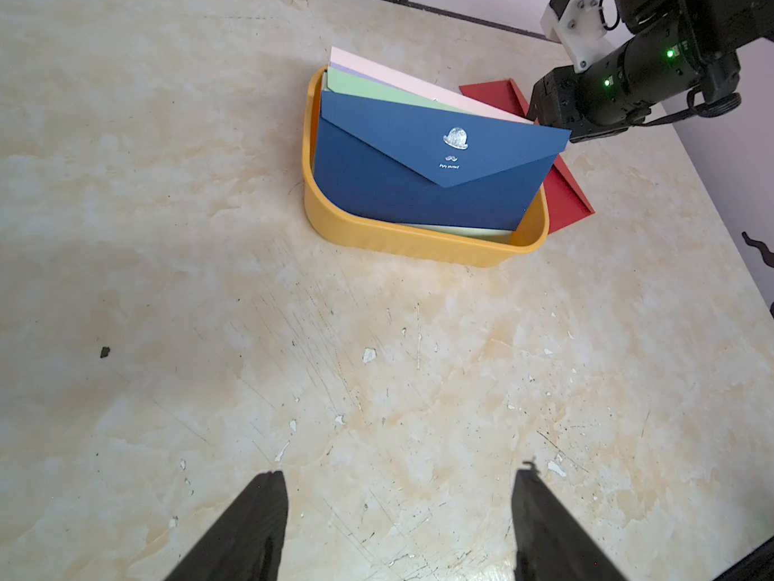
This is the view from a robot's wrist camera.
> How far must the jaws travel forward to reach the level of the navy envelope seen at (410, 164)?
That'd be 25.5 cm.
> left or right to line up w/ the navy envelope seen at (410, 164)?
Right!
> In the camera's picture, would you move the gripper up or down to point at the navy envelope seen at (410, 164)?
It has to go up to point at the navy envelope seen at (410, 164).
